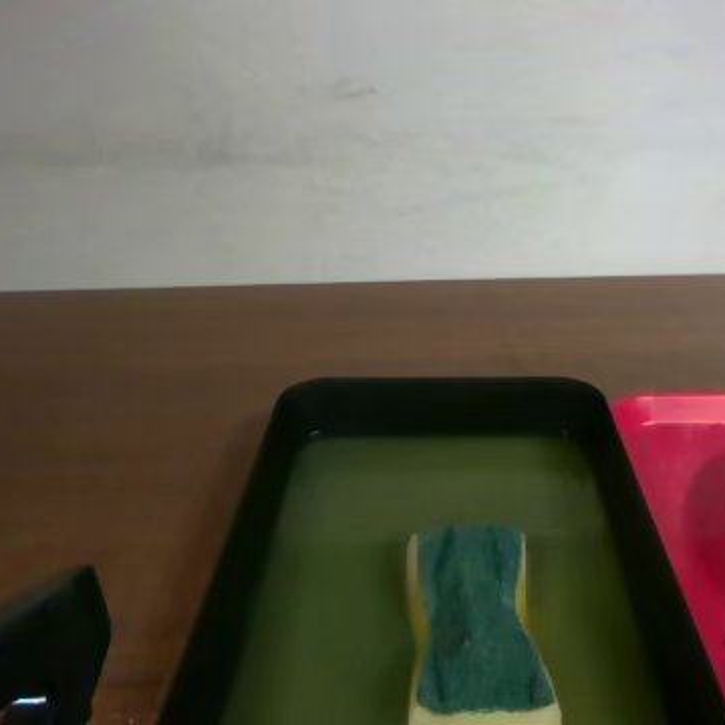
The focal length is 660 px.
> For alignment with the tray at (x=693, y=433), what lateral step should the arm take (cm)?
right: 16.1
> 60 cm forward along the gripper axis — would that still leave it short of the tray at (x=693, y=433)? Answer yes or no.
no
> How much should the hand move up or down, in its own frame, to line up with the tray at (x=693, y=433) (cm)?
down: 14.4
